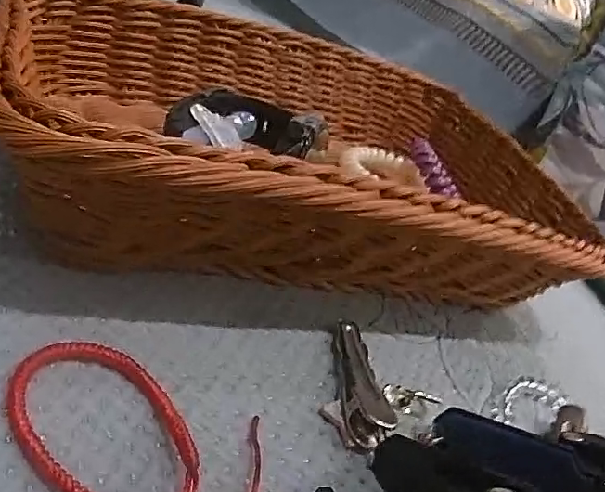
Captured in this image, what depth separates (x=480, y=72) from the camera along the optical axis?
621mm

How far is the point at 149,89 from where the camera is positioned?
0.964ft

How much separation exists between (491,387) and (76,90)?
24.4 centimetres

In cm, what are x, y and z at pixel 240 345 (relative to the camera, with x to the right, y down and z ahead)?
(-2.0, 3.2, 18.3)

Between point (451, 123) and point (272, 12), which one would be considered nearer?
point (451, 123)

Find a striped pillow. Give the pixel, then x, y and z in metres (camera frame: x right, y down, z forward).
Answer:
(414, 2), at (0.168, -0.344, 0.744)

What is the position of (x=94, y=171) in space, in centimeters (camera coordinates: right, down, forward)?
(-4.9, -1.9, 13.1)

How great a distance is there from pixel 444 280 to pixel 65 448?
0.176m

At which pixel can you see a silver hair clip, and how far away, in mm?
(358, 392), 181 mm

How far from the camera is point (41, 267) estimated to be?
0.174 m

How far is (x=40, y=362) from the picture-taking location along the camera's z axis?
0.141 m

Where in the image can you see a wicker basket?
[275, 215]

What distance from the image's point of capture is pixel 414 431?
18.4 cm

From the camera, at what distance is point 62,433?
0.420ft

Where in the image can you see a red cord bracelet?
[108,429]

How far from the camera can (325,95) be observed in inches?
13.51

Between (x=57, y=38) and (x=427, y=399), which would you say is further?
(x=57, y=38)

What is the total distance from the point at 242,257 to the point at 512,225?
0.340 feet

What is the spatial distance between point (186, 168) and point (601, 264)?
0.652ft

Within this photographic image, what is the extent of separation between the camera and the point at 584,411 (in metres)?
0.217

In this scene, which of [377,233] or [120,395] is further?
[377,233]
